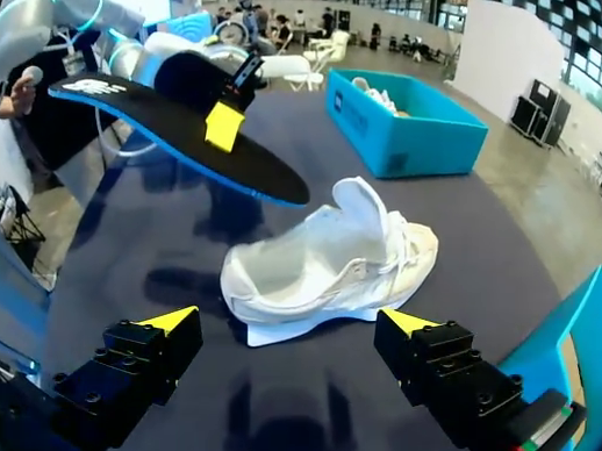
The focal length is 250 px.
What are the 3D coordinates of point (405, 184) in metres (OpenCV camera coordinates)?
(0.216, -0.084, 0.470)

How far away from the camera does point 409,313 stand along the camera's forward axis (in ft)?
0.946

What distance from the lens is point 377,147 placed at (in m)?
0.446

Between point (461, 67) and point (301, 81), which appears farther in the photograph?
point (461, 67)

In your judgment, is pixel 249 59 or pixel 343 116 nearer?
pixel 249 59

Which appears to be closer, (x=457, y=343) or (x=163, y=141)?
(x=457, y=343)

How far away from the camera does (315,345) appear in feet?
0.859

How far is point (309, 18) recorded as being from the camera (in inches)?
190.93

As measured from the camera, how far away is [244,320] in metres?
0.224

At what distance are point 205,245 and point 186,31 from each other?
10.236 feet

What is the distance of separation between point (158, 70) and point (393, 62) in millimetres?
6596

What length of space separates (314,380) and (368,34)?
7598 millimetres

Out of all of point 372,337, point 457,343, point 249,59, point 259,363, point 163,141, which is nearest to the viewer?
point 457,343

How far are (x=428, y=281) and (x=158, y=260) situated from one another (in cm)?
40.6

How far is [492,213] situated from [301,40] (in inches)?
255.08

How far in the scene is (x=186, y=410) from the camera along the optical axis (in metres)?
0.193

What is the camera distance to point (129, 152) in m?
0.519

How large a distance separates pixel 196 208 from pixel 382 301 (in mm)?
332

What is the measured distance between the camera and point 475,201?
45.0 centimetres

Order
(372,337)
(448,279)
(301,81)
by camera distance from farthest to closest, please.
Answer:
(301,81), (448,279), (372,337)

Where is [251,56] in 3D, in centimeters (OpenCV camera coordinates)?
(-4.7, -16.8, 19.8)

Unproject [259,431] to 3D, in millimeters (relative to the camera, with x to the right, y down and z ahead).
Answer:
(-40, 220, 189)

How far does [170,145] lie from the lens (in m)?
0.129
